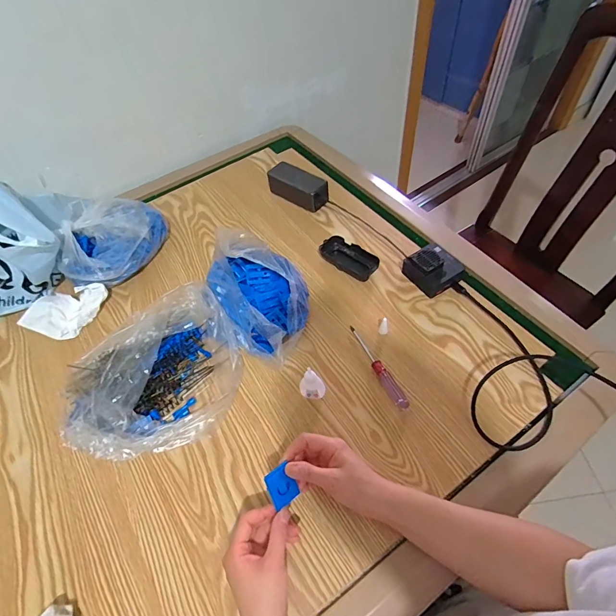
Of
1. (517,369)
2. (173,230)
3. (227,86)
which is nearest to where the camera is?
(517,369)

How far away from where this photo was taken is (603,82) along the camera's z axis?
1.901 metres

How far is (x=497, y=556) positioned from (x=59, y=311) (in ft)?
2.331

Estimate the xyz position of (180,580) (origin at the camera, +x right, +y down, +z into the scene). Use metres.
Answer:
(-0.146, 0.311, 0.432)

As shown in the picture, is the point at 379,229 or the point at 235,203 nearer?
the point at 379,229

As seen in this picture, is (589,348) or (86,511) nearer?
(86,511)

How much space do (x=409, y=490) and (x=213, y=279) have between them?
43.2 cm

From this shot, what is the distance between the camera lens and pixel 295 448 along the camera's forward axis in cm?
43.9

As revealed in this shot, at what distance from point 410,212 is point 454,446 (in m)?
0.461

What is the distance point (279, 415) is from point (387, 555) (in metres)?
0.212

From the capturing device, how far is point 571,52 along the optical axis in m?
0.860

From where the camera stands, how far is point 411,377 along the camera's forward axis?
549 millimetres

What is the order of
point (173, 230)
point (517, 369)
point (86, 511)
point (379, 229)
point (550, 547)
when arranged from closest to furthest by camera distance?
1. point (550, 547)
2. point (86, 511)
3. point (517, 369)
4. point (379, 229)
5. point (173, 230)

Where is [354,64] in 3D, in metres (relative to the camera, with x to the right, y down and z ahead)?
(0.134, -0.698, 1.081)

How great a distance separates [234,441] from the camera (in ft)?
1.704

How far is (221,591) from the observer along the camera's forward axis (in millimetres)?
422

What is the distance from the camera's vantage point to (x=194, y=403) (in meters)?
0.555

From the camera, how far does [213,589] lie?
1.393ft

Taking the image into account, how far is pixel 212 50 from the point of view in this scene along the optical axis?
0.947m

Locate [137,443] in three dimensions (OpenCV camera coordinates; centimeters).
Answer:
(-21.4, 17.0, 47.3)

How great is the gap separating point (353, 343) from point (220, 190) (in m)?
0.492

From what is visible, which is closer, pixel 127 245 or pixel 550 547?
pixel 550 547

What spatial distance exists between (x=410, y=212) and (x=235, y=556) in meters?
0.646
